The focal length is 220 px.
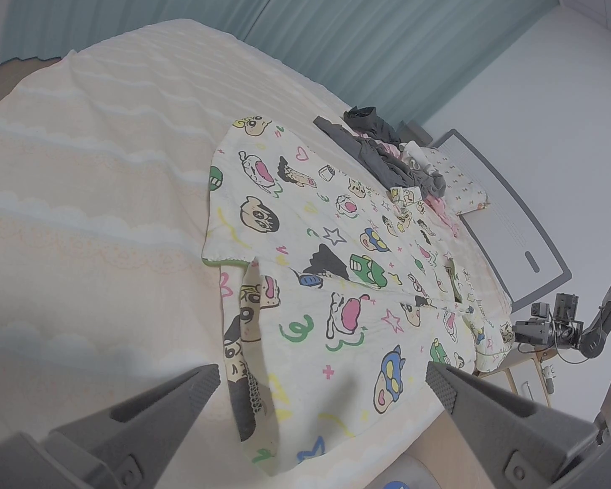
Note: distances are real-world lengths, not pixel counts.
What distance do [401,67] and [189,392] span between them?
2.021m

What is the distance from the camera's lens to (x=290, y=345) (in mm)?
110

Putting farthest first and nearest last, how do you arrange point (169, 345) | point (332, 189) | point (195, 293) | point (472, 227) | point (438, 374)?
point (472, 227)
point (332, 189)
point (195, 293)
point (169, 345)
point (438, 374)

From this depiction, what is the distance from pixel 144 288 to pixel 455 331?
0.356 meters

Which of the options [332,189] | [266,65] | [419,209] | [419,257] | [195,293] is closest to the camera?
[195,293]

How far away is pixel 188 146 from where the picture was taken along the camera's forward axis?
7.73 inches

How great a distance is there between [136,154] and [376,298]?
0.238m

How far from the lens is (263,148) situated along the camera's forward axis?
9.97 inches

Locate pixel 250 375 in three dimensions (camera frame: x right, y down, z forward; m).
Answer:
(-0.032, 0.073, 0.109)

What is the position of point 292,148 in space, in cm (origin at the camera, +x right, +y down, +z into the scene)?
(-2.0, -13.3, 29.2)

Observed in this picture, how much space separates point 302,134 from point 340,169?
0.330 feet

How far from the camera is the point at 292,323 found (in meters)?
0.120

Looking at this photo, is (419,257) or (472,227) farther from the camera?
(472,227)

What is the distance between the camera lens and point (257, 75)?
1.676ft

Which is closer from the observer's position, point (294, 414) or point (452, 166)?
point (294, 414)

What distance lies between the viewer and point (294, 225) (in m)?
0.207

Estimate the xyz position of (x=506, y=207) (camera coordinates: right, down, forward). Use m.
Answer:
(1.370, -0.285, 1.134)

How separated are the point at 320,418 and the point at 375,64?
189.2 cm

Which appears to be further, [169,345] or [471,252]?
[471,252]

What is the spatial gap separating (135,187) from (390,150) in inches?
29.64

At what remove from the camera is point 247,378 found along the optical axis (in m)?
0.107

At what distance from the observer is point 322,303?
0.141 m

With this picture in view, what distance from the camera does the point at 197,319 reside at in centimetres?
11.3
